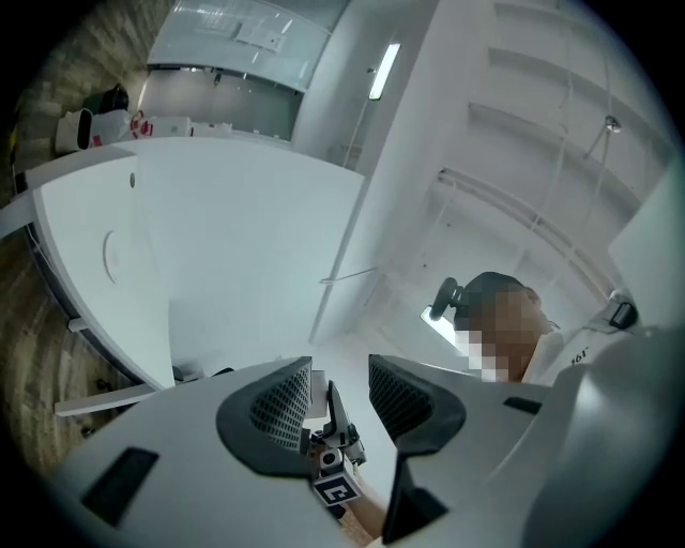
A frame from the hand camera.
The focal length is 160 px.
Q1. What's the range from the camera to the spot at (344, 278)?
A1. 1.91 m, roughly.

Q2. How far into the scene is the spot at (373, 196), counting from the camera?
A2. Its depth is about 1.39 m.

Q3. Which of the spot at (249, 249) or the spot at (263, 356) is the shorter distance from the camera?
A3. The spot at (249, 249) is in front.

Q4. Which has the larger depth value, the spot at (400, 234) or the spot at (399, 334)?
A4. The spot at (399, 334) is the more distant one.

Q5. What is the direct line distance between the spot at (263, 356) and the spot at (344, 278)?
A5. It's about 1.49 m.

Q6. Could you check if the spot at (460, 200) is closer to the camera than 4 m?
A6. yes

